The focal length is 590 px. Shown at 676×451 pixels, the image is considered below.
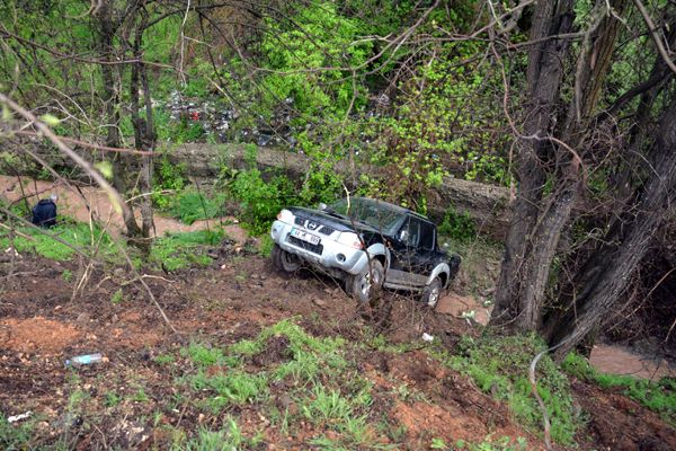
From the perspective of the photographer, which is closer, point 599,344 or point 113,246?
point 113,246

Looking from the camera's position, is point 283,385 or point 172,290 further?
point 172,290

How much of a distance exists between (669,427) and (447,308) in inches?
206

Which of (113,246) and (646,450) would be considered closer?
(646,450)

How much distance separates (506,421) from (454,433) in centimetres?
76

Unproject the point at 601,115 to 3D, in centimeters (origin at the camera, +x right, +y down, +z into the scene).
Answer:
(312, -130, 703)

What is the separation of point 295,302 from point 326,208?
94.7 inches

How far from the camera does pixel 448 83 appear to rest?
1123 cm

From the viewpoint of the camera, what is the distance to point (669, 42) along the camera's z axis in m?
6.38

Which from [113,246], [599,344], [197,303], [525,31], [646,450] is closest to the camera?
[646,450]

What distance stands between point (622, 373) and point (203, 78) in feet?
28.1

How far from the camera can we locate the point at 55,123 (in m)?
1.74

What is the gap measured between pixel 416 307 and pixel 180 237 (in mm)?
6023

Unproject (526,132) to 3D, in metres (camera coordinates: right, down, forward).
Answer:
(2.10, -1.04, 6.62)

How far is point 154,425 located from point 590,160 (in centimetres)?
520

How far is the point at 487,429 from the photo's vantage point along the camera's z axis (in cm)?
482

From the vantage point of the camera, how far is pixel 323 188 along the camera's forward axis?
14367mm

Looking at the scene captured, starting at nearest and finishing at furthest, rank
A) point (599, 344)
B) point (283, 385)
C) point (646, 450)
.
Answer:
point (283, 385) < point (646, 450) < point (599, 344)

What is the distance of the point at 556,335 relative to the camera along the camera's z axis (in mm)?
7523

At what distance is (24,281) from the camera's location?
745 centimetres

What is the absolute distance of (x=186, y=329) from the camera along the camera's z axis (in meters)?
6.18

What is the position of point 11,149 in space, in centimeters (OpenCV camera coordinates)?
(-221, -52, 402)

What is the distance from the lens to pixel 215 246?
12250 mm
